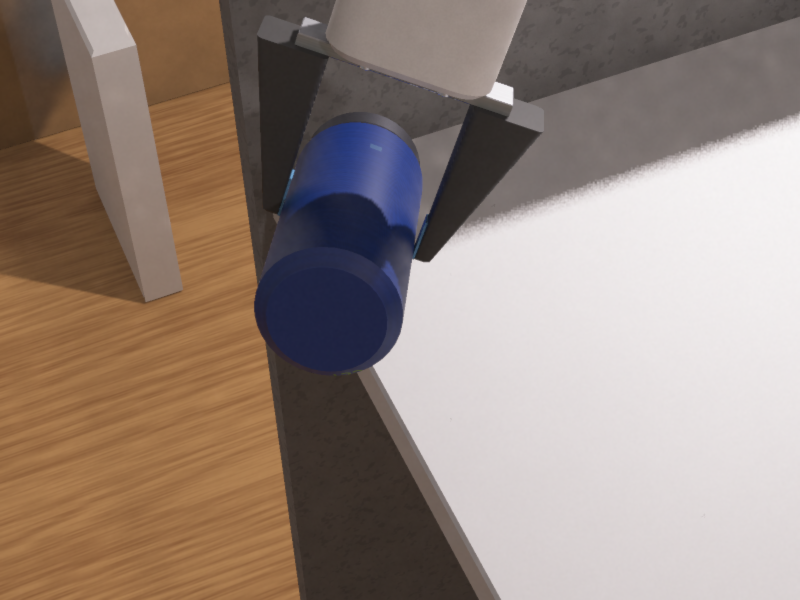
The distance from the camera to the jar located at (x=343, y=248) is 61.2 cm.
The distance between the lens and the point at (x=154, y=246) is 160.8 cm.
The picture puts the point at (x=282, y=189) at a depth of 66.9 cm.
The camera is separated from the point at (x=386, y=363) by 79.2 cm.
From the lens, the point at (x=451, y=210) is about 66.6 cm away.
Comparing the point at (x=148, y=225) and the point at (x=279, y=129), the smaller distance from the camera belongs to the point at (x=279, y=129).
